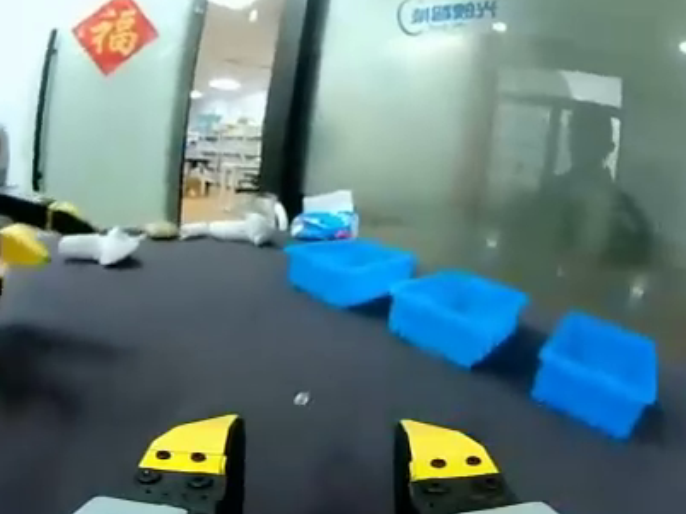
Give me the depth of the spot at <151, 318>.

336 millimeters

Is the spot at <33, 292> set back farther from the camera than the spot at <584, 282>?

No

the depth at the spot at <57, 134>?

1193 millimeters

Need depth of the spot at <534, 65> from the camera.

497 millimeters

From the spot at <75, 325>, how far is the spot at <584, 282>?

690 millimeters

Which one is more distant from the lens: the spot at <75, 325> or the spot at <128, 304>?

The spot at <128, 304>

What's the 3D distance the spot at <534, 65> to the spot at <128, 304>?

706 millimeters

